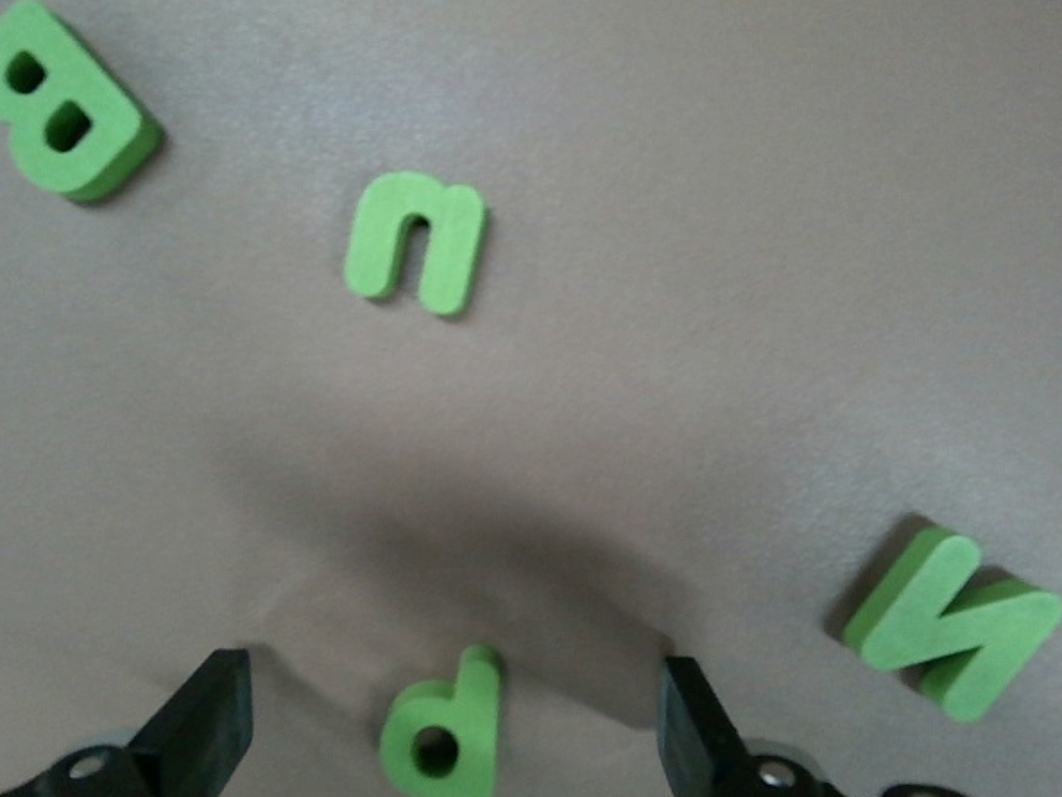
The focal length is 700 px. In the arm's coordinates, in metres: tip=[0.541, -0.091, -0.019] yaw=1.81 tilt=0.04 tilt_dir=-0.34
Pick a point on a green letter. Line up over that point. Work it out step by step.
Green letter: pixel (83, 137)
Spot straight below the gripper: (456, 688)
Error right in the image: about -0.070 m
Error up in the image: about 0.124 m
Image right, in the arm's axes = (cos(yaw), sin(yaw)) = (cos(1.81), sin(1.81)) = (-0.237, 0.972)
Image up, in the arm's axes = (-sin(yaw), cos(yaw)) = (-0.972, -0.237)
Move = error right * image right + error up * image up = -0.070 * (-0.237, 0.972) + 0.124 * (-0.972, -0.237) = (-0.104, -0.097) m
New position = tip + move = (0.541, -0.091) + (-0.104, -0.097) = (0.437, -0.188) m
Distance to move = sqrt((-0.104)^2 + (-0.097)^2) = 0.142 m
Lined up already (within 0.02 m)? 0.142 >= 0.02, so no
